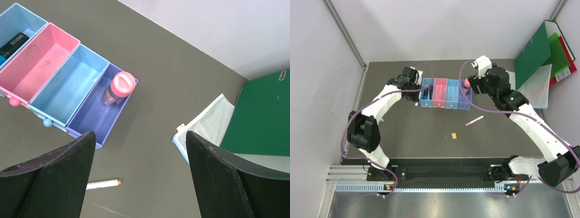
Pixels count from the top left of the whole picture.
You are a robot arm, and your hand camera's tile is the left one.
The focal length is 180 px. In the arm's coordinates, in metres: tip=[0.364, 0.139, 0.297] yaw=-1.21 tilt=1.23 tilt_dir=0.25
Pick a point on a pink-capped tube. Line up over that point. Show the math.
Pink-capped tube: pixel (123, 87)
Where the gripper would land: (102, 158)
Gap right in the picture ≈ 0.012 m
Gap up in the picture ≈ 0.117 m
Picture right, in the arm's axes = (cos(yaw), sin(yaw)) = (cos(-1.21), sin(-1.21)) = (0.353, -0.936)
Picture up, in the arm's axes = (-sin(yaw), cos(yaw)) = (0.936, 0.353)
Move = gap right × picture right + gap up × picture up = 0.012 × (0.353, -0.936) + 0.117 × (0.936, 0.353) = (0.114, 0.030) m
Target = tip + move = (0.364, 0.139) + (0.114, 0.030) = (0.478, 0.169) m
Length of the move = √(0.114² + 0.030²) = 0.118 m
Lined up already (within 0.02 m)? 0.118 ≥ 0.02, so no
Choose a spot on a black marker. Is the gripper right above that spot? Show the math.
Black marker: pixel (11, 44)
Where the gripper would land: (102, 158)
Gap right in the picture ≈ -0.220 m
Gap up in the picture ≈ 0.233 m
Picture right, in the arm's axes = (cos(yaw), sin(yaw)) = (cos(-1.21), sin(-1.21)) = (0.353, -0.936)
Picture up, in the arm's axes = (-sin(yaw), cos(yaw)) = (0.936, 0.353)
Move = gap right × picture right + gap up × picture up = -0.220 × (0.353, -0.936) + 0.233 × (0.936, 0.353) = (0.140, 0.288) m
Target = tip + move = (0.364, 0.139) + (0.140, 0.288) = (0.504, 0.427) m
Length of the move = √(0.140² + 0.288²) = 0.320 m
Lined up (within 0.02 m)? 0.320 ≥ 0.02, so no
